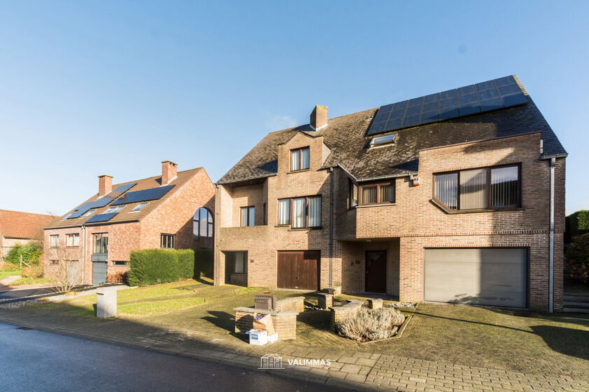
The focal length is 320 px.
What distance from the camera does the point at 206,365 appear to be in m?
6.80

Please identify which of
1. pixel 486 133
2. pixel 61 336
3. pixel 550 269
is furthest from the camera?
pixel 486 133

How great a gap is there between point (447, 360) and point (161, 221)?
22677 mm

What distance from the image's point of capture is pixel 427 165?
44.6 feet

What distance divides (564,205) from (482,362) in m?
7.89

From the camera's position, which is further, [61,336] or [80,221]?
[80,221]

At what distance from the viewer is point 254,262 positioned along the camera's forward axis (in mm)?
19618

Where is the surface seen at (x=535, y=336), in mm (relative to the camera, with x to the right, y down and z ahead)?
(6310, 3669, 8370)

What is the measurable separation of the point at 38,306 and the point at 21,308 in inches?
25.0

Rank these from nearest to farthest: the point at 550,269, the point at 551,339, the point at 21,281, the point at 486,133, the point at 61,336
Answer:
1. the point at 551,339
2. the point at 61,336
3. the point at 550,269
4. the point at 486,133
5. the point at 21,281

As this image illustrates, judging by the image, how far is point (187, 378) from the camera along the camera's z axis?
19.8 feet

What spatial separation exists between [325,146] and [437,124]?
5.98m

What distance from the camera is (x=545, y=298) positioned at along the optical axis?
1133 centimetres

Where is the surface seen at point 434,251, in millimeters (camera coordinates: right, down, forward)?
(5875, 2321, 13402)

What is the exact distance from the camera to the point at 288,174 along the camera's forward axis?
1886cm

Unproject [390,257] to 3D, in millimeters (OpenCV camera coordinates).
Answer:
(4789, 3076, 15947)

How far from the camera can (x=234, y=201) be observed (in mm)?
22230

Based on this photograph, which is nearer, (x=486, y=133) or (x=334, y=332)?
(x=334, y=332)

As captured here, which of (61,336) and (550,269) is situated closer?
(61,336)

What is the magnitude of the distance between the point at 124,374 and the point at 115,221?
22.0 m

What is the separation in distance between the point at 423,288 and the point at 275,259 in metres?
8.51

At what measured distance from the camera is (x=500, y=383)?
18.4 ft

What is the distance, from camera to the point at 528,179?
11.8 meters
